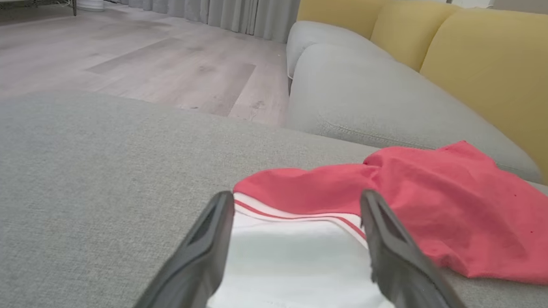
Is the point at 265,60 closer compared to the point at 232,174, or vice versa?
the point at 232,174

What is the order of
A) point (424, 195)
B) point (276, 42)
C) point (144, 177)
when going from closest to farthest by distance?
1. point (424, 195)
2. point (144, 177)
3. point (276, 42)

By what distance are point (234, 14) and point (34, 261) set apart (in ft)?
12.06

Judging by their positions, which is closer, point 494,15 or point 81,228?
point 81,228

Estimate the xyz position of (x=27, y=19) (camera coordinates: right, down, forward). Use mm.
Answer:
(-1621, -885, 2190)

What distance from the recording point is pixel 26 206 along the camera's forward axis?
23.0 centimetres

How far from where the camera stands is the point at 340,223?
218 mm

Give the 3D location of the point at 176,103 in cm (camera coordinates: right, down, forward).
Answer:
(-42.1, -22.0, 143.1)

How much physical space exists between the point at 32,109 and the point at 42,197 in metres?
0.19

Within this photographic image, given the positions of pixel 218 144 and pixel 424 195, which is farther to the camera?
pixel 218 144

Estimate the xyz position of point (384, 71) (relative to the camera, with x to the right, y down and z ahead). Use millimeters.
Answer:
(379, -285, 1091)

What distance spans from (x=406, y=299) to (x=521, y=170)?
76.1cm

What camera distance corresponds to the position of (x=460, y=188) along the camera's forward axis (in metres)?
0.26

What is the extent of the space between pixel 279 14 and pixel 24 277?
3655 mm

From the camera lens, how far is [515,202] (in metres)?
0.30

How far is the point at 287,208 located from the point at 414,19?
1.87 meters

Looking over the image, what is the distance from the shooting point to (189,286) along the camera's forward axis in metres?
0.07

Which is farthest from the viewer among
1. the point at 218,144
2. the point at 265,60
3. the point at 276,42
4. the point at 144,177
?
the point at 276,42

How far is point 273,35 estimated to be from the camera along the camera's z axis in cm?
357.9

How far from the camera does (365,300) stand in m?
0.20

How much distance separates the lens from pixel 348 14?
2646 millimetres

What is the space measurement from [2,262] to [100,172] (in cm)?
10.2

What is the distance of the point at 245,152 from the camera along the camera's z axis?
0.35 meters
